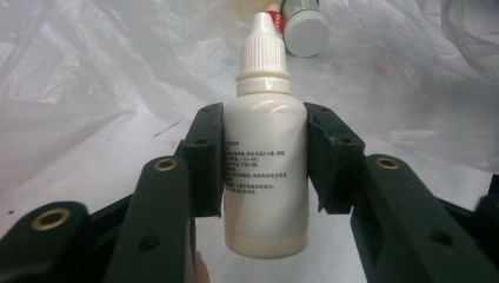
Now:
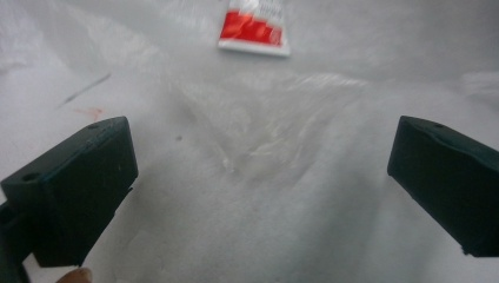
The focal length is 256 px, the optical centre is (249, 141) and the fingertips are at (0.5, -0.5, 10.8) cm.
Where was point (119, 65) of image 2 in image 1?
[185, 116]
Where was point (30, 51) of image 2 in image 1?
[133, 105]
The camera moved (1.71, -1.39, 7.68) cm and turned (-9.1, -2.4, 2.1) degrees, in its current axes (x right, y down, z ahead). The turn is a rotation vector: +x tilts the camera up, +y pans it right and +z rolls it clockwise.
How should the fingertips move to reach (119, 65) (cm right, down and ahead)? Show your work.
In image 1: (185, 116)
Lens distortion: small
Corrected for the turn = (185, 116) rotated by (9.1, 2.4, -2.1) degrees = (193, 77)
Parallax in x = 193 − 119 = 74 px
Pixels from centre = 193 − 249 = -56 px
Depth = (focal length × move right − pixels from centre × move ahead) / parallax = (256 × 1.71 − (-56) × 7.68) / 74 = (437.76 − (-430.08)) / 74 = 867.84 / 74 = 11.7 cm
Right of the camera = (x − centre x) × depth / focal length = (119 − 249) × 11.7 / 256 = -5.9 cm
Down from the camera = (y − centre y) × depth / focal length = (65 − 141) × 11.7 / 256 = -3.5 cm
From the fingertips = (right, down, depth) − fingertips = (-5.9, -3.5, 11.7) − (0.5, -0.5, 10.8) = (-6.4, -3.0, 0.9) cm
Between the fingers? no
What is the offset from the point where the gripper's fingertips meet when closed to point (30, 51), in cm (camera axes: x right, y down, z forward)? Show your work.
In image 1: (133, 105)
Lens distortion: small
Corrected for the turn = (133, 105) rotated by (9.1, 2.4, -2.1) degrees = (140, 68)
Parallax in x = 140 − 30 = 110 px
Pixels from centre = 140 − 249 = -109 px
Depth = (focal length × move right − pixels from centre × move ahead) / parallax = (256 × 1.71 − (-109) × 7.68) / 110 = (437.76 − (-837.12)) / 110 = 1274.88 / 110 = 11.6 cm
Right of the camera ≈ -10.1 cm
Down from the camera ≈ -4.1 cm
From the fingertips = (right, down, depth) − fingertips = (-10.1, -4.1, 11.6) − (0.5, -0.5, 10.8) = (-10.6, -3.6, 0.8) cm
Between the fingers? no
